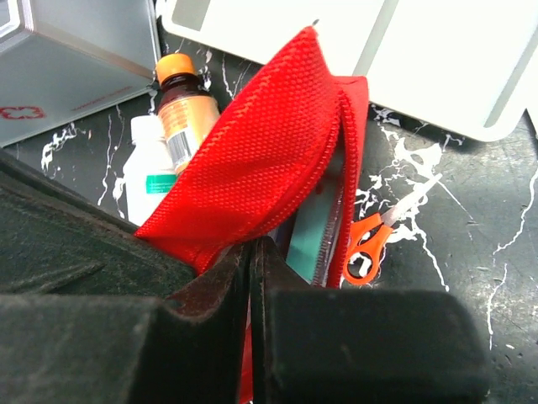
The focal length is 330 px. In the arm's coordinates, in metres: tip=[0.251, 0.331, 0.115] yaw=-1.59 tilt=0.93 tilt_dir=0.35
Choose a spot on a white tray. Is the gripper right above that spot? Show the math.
White tray: pixel (449, 63)
Where the gripper would land: (314, 224)
Offset right in the picture ≈ 0.085 m
Offset up in the picture ≈ 0.102 m
Picture right, in the arm's axes = (cos(yaw), sin(yaw)) = (cos(-1.59), sin(-1.59)) = (-0.019, -1.000)
Picture up, in the arm's axes = (-sin(yaw), cos(yaw)) = (1.000, -0.019)
Move = offset right × picture right + offset up × picture up = 0.085 × (-0.019, -1.000) + 0.102 × (1.000, -0.019) = (0.100, -0.087) m
New position = tip + move = (0.251, 0.331) + (0.100, -0.087) = (0.351, 0.244) m
Length of the move = √(0.100² + (-0.087)²) = 0.133 m
Lined up (within 0.02 m)? 0.133 ≥ 0.02, so no
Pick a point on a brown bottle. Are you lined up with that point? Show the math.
Brown bottle: pixel (187, 113)
Where the gripper would land: (314, 224)
Offset right in the picture ≈ -0.077 m
Offset up in the picture ≈ 0.077 m
Picture right, in the arm's axes = (cos(yaw), sin(yaw)) = (cos(-1.59), sin(-1.59)) = (-0.019, -1.000)
Picture up, in the arm's axes = (-sin(yaw), cos(yaw)) = (1.000, -0.019)
Move = offset right × picture right + offset up × picture up = -0.077 × (-0.019, -1.000) + 0.077 × (1.000, -0.019) = (0.078, 0.076) m
New position = tip + move = (0.251, 0.331) + (0.078, 0.076) = (0.329, 0.407) m
Length of the move = √(0.078² + 0.076²) = 0.109 m
Lined up (within 0.02 m)? 0.109 ≥ 0.02, so no
